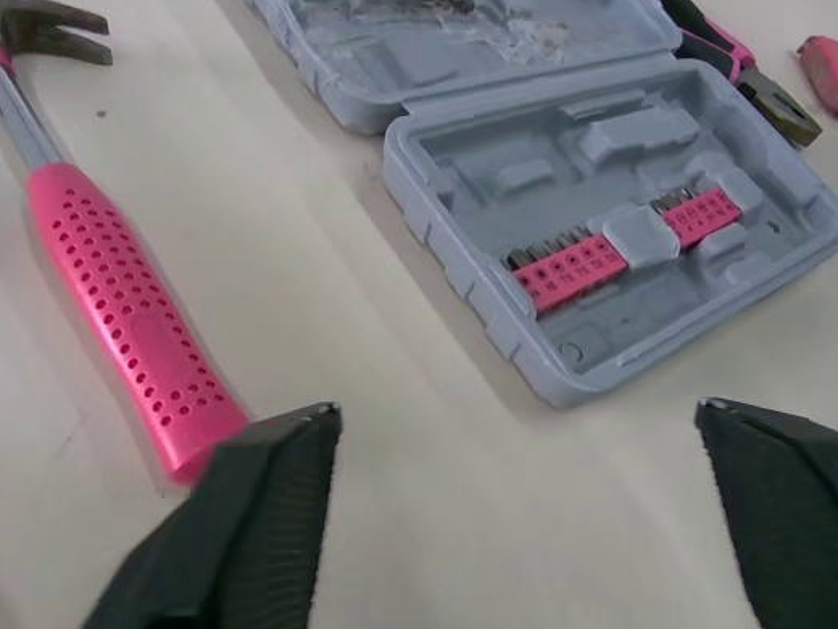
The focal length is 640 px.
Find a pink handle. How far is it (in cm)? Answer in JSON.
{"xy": [186, 405], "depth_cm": 15.7}
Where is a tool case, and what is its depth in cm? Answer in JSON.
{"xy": [547, 123], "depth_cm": 26.2}
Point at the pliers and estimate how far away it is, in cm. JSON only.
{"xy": [708, 42], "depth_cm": 34.5}
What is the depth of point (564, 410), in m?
0.208
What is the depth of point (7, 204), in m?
0.182
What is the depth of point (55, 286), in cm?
17.4
